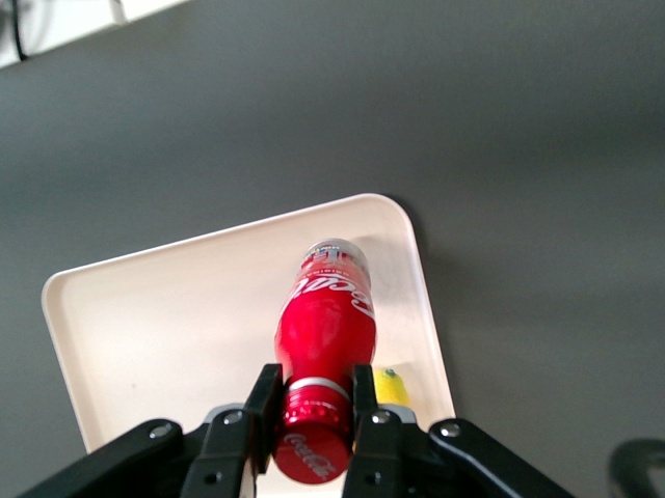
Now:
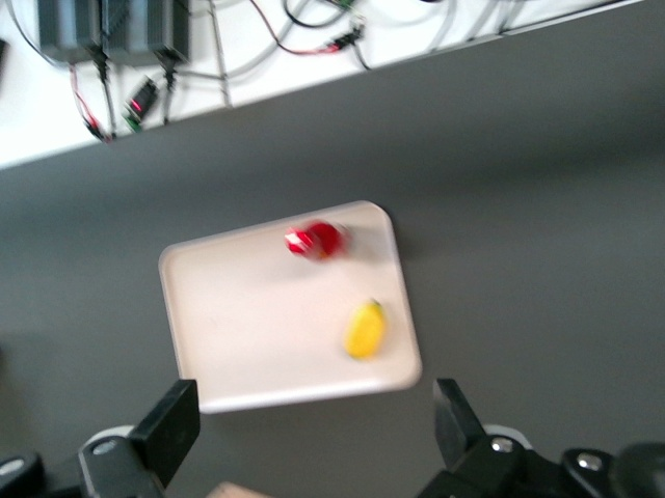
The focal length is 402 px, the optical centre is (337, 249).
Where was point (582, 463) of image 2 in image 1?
on the gripper
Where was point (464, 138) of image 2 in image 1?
[578, 56]
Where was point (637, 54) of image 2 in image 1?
out of view
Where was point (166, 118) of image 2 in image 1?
[22, 50]
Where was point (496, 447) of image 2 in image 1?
on the gripper
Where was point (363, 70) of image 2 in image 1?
out of view
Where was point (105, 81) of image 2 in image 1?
out of view
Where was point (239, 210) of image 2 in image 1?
[159, 210]
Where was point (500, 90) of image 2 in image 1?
out of view
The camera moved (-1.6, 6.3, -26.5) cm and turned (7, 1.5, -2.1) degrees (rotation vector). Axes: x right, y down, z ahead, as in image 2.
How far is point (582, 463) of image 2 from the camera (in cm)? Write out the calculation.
In image 1: it moves with the camera, so can't triangulate
Depth by eye ≈ 8.6 cm
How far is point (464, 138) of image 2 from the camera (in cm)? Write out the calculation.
In image 1: (578, 56)
Lens distortion: small
With the camera's turn undone = (578, 56) rotated by (-7, -1.5, 2.1) degrees = (559, 124)
Disparity in x = 559 - 464 = 95 px
Pixels from centre = 559 - 337 = 222 px
Depth = (focal length × move right - pixels from centre × move ahead) / disparity = (402 × (-1.6) - 222 × (-26.5)) / 95 = (-643.2 - (-5883)) / 95 = 5239.8 / 95 = 55.2 cm
